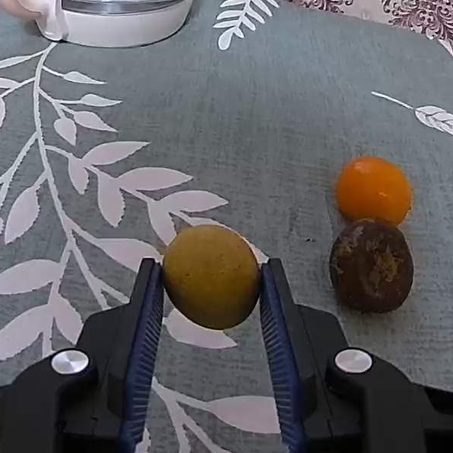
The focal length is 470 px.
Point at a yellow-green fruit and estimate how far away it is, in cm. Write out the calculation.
Location: (211, 286)
Edge pixels: (211, 223), (211, 329)
Size in pixels = 329 - 223 = 106 px
Actual size ≈ 2.8 cm
Distance from the camera = focal length * actual size / size in pixels = 470 * 2.8 / 106 = 12.4 cm
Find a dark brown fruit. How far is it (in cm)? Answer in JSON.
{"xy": [367, 266], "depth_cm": 18.8}
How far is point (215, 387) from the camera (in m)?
0.16
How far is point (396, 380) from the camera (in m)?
0.07
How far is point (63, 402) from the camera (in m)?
0.07
